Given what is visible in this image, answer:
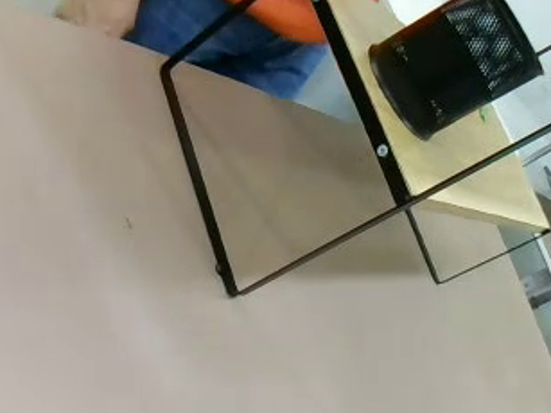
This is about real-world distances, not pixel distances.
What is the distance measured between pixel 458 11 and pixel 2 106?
0.996 feet

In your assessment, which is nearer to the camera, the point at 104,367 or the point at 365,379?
the point at 104,367

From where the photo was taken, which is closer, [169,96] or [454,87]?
[454,87]

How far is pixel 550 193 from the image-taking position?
2444 mm

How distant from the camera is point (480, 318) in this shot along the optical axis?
864mm

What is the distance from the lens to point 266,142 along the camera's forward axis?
627 mm

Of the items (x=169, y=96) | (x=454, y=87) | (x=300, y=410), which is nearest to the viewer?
(x=454, y=87)

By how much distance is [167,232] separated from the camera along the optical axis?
45.7 centimetres

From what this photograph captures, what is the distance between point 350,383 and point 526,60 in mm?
305

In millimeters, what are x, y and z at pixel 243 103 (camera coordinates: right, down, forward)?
(-32, -100, 627)

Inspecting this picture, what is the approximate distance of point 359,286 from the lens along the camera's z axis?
0.636 m

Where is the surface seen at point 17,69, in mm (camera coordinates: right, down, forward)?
(-175, -94, 410)

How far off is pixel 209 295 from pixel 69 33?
0.738ft

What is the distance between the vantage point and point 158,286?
42.6 cm

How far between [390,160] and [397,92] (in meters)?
0.064

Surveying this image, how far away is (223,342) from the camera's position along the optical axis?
44.8cm

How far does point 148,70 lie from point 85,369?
0.272 meters

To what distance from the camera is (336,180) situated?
71.0 centimetres

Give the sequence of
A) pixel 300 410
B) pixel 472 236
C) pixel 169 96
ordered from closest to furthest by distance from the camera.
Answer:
pixel 300 410
pixel 169 96
pixel 472 236

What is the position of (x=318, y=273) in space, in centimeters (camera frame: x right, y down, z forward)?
(3.9, 6.1, 58.8)

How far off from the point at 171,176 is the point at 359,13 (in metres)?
0.190

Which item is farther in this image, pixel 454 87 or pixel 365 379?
pixel 365 379

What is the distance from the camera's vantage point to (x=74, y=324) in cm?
35.7
